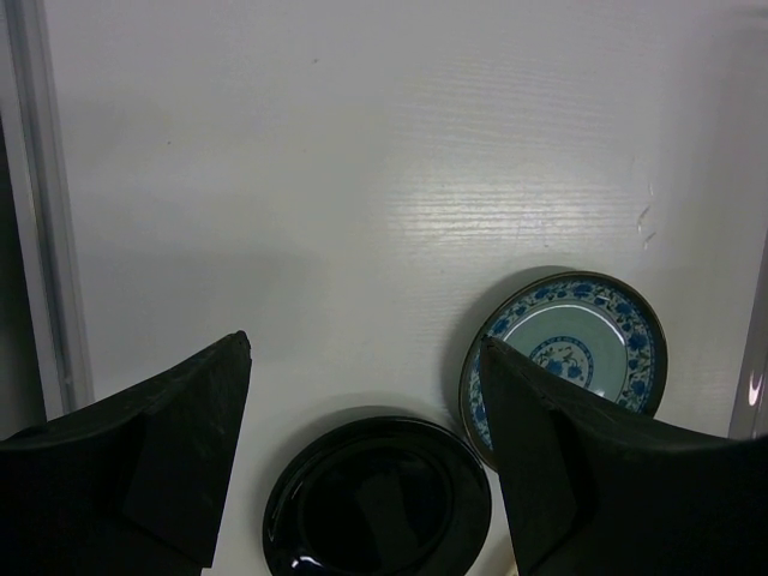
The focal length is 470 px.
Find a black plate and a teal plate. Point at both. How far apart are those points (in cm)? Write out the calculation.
Black plate: pixel (385, 497), depth ≈ 30.5 cm
Teal plate: pixel (582, 324), depth ≈ 31.5 cm
Offset in the image plane ≈ 17.3 cm
Depth offset = 31.5 − 30.5 = 1.0 cm
Distance = √(offset in the image plane² + depth offset²) = √(17.3² + 1.0²) = 17.3 cm
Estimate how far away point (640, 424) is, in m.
0.08
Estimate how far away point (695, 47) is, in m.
0.30
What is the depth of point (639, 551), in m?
0.06
